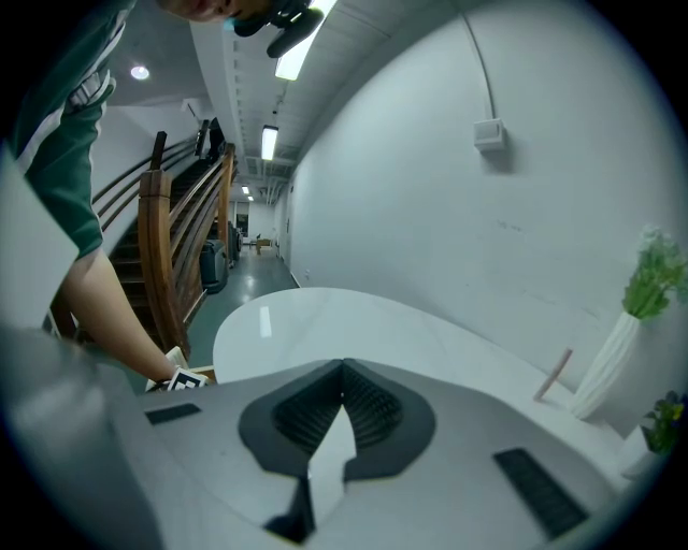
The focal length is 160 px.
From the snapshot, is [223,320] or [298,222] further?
[298,222]

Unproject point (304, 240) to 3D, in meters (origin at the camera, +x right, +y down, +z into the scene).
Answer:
(-0.561, -0.515, 2.116)

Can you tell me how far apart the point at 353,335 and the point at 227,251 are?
2922mm

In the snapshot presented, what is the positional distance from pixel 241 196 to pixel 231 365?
4.497 m

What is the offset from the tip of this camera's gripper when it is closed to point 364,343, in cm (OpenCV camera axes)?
(4.8, 9.3, 24.2)

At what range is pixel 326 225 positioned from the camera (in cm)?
142.6

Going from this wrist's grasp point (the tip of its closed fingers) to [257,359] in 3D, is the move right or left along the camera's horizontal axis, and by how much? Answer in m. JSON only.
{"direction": "left", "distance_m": 0.156}

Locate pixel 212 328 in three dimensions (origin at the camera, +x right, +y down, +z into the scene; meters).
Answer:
(-1.333, 0.497, 1.307)

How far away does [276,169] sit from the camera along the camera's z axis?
10.242ft

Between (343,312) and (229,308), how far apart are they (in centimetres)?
186.4

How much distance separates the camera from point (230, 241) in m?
2.879

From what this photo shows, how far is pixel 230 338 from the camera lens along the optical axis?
28.8 cm

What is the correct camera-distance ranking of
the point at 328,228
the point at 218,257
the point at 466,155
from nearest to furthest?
1. the point at 466,155
2. the point at 328,228
3. the point at 218,257

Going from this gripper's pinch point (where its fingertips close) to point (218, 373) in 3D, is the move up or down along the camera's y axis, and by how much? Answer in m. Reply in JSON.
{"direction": "down", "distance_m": 0.104}

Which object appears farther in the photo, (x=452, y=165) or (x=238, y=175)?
(x=238, y=175)

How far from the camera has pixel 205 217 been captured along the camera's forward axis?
1.673 m

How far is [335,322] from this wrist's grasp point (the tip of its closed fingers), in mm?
317

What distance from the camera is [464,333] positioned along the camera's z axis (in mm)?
399

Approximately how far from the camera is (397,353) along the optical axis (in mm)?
321

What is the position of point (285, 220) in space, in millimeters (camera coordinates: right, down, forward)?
(-1459, -1378, 3625)

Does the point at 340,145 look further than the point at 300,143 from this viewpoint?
No

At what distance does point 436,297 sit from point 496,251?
24.1 cm

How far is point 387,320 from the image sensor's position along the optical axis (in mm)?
454

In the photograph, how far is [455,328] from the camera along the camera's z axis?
426mm

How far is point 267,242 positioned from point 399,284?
4131mm

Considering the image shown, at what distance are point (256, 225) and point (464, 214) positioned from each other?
14.841 ft

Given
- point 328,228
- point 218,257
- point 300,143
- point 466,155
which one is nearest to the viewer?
point 466,155
